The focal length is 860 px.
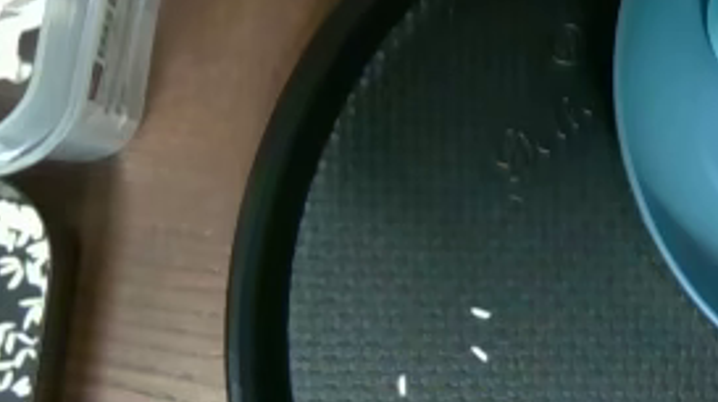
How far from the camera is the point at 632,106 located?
0.263m

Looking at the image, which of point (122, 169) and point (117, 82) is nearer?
point (117, 82)

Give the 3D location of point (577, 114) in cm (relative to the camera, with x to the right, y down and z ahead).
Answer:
(7.4, -3.0, 28.5)

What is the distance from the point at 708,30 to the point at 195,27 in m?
0.172

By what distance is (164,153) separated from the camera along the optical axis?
0.955ft

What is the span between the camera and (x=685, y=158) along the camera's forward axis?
0.278 m

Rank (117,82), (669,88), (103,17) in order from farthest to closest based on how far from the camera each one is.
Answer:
1. (669,88)
2. (117,82)
3. (103,17)

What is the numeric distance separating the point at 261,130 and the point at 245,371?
77mm

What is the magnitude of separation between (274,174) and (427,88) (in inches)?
2.26

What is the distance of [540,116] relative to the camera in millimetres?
285

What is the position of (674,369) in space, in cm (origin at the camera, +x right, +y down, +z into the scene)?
(10.8, 5.8, 28.0)

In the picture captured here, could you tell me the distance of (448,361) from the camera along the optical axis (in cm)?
28.2

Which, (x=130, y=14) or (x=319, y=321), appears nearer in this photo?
(x=130, y=14)

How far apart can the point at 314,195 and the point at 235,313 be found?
0.045 m

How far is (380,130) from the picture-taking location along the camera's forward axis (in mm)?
285

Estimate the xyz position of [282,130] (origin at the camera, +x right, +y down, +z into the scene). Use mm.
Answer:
(-22, -22, 274)

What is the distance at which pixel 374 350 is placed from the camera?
0.927 feet

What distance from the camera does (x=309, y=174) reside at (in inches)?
11.13

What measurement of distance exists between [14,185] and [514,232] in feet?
0.517

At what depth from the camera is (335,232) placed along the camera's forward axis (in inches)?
11.20

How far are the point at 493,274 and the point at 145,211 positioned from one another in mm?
113

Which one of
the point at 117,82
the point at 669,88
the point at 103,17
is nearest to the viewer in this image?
the point at 103,17
